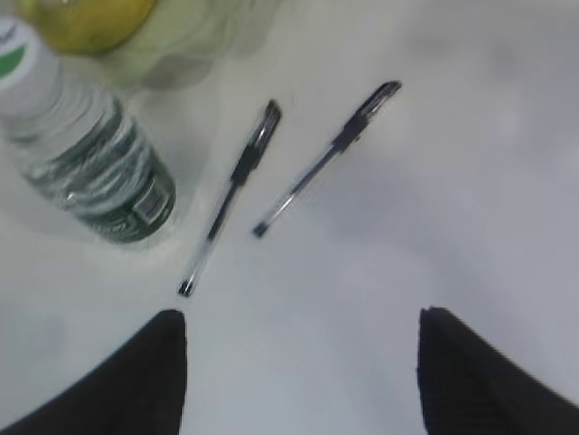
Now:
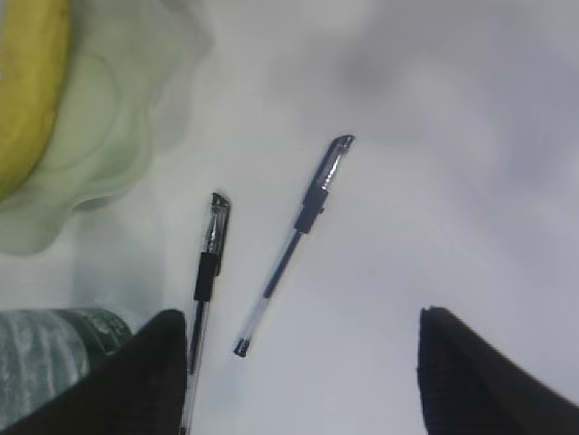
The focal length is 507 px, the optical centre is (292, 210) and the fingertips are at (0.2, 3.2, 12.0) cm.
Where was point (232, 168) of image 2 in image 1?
[291, 86]
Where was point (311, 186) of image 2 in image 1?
[355, 115]
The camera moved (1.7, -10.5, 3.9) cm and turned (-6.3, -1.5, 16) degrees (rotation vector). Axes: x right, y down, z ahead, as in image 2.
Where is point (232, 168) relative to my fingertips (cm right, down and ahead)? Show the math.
Same point in image 1: (291, 86)
Lens distortion: small
Corrected for the turn = (291, 86) rotated by (6.3, 1.5, -16) degrees = (261, 29)
Parallax in y = 29 - 168 = -139 px
Pixels from centre = 29 - 210 = -181 px
Depth = (focal length * move down - pixels from centre * move ahead) / parallax = (507 * (-10.5) - (-181) * 3.9) / (-139) = (-5323.5 - (-705.9)) / (-139) = -4617.6 / (-139) = 33.2 cm
Right of the camera = (x - centre x) * depth / focal length = (232 - 292) * 33.2 / 507 = -3.9 cm
Down from the camera = (y - centre y) * depth / focal length = (168 - 210) * 33.2 / 507 = -2.8 cm
Offset = (right, down, depth) - fingertips = (-3.9, -2.8, 33.2) - (0.2, 3.2, 12.0) = (-4.1, -6.0, 21.2) cm
Between the fingers? no
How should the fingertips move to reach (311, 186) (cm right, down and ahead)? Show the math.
Same point in image 1: (355, 115)
Lens distortion: small
Corrected for the turn = (355, 115) rotated by (6.3, 1.5, -16) degrees = (333, 40)
Parallax in y = 40 - 186 = -146 px
Pixels from centre = 40 - 210 = -170 px
Depth = (focal length * move down - pixels from centre * move ahead) / parallax = (507 * (-10.5) - (-170) * 3.9) / (-146) = (-5323.5 - (-663)) / (-146) = -4660.5 / (-146) = 31.9 cm
Right of the camera = (x - centre x) * depth / focal length = (311 - 292) * 31.9 / 507 = 1.2 cm
Down from the camera = (y - centre y) * depth / focal length = (186 - 210) * 31.9 / 507 = -1.5 cm
Offset = (right, down, depth) - fingertips = (1.2, -1.5, 31.9) - (0.2, 3.2, 12.0) = (1.0, -4.7, 19.9) cm
Between the fingers? no
